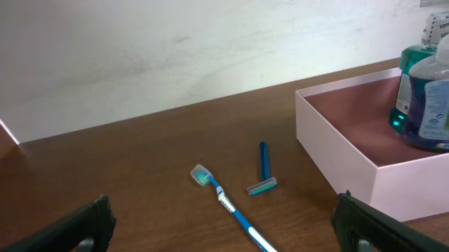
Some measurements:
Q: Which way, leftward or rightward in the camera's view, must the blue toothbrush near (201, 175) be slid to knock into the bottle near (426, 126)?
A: Rightward.
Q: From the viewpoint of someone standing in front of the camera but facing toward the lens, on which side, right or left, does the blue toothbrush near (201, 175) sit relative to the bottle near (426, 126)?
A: Right.
